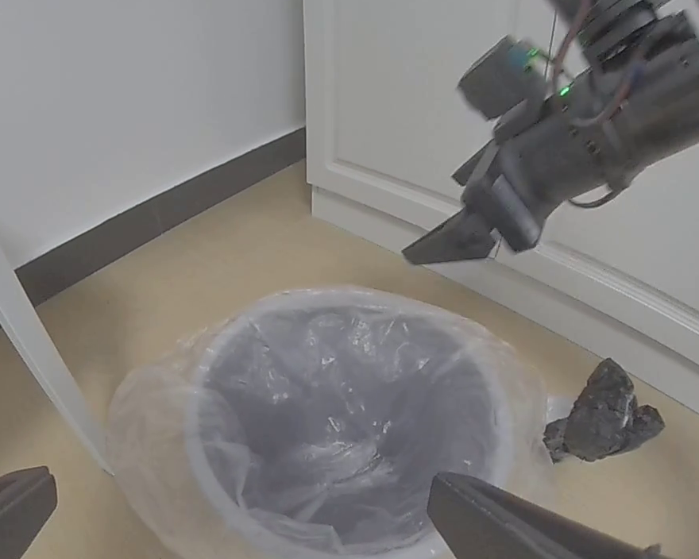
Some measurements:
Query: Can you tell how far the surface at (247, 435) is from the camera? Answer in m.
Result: Around 0.313 meters.
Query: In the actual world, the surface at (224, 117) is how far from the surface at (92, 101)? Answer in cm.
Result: Around 31.4 centimeters.
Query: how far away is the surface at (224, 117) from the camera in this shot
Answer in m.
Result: Around 0.835 meters.
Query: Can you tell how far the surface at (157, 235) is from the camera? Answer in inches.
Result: Around 31.9 inches.
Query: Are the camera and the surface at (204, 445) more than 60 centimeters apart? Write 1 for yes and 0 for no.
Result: 0
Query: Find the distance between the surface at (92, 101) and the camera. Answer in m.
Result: Around 0.568 meters.
